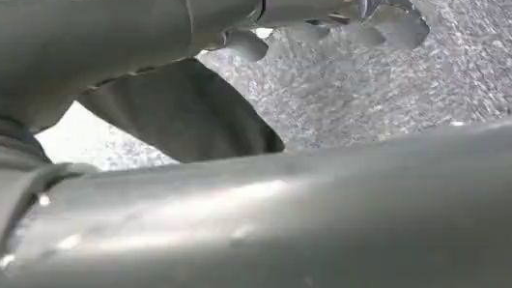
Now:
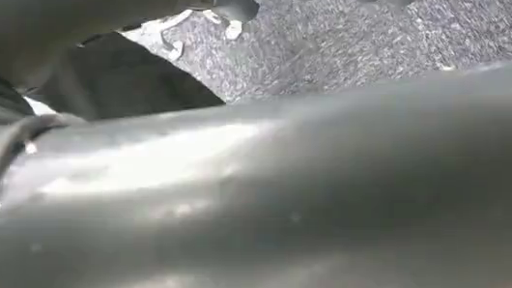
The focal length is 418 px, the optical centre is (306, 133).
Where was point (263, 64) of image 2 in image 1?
[292, 66]
